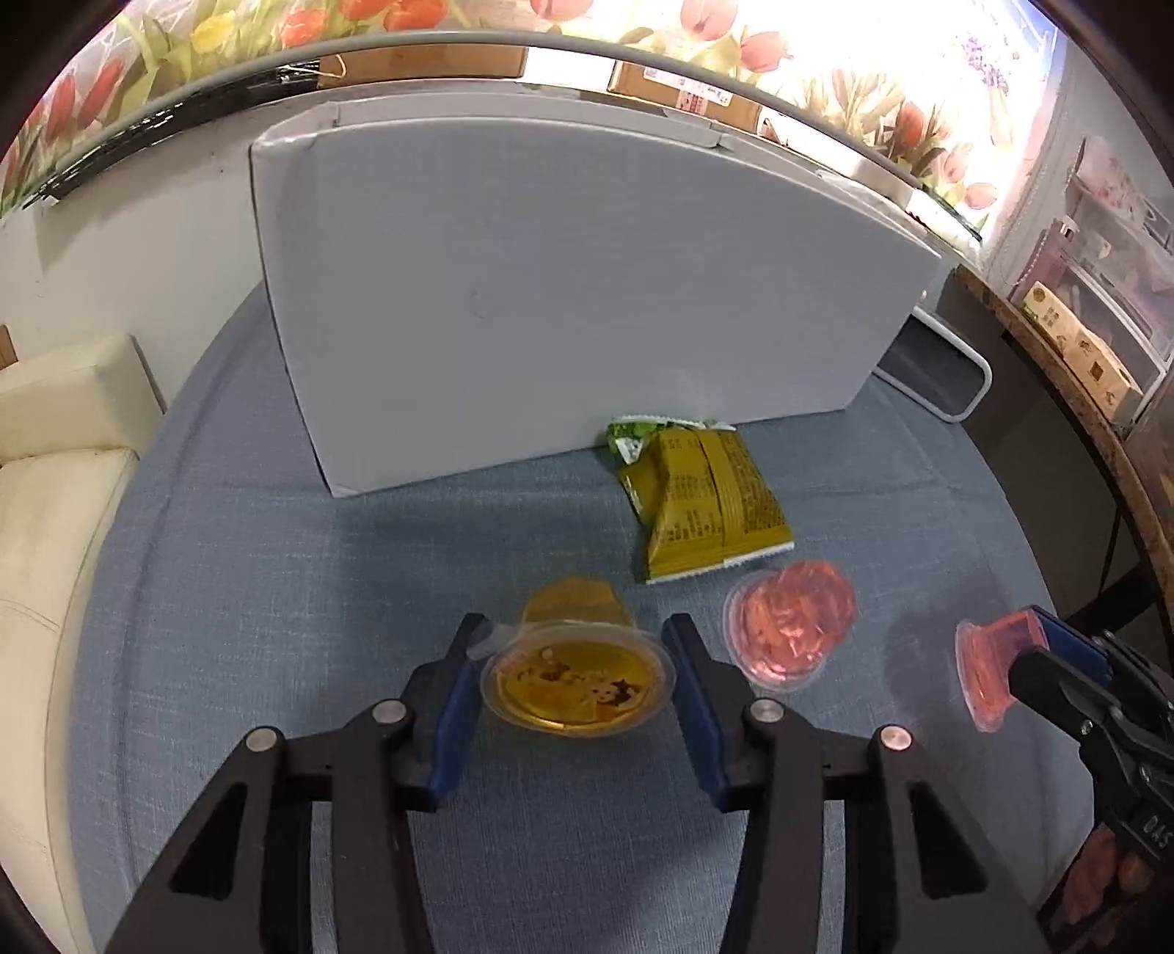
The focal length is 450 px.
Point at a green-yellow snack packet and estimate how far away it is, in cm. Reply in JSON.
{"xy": [704, 505], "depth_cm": 14.6}
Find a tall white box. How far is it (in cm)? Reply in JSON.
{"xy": [557, 293], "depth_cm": 11.3}
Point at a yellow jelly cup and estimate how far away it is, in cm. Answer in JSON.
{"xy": [577, 678], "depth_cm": 10.1}
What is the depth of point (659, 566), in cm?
14.0
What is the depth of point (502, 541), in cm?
14.9
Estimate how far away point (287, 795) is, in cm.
5.5
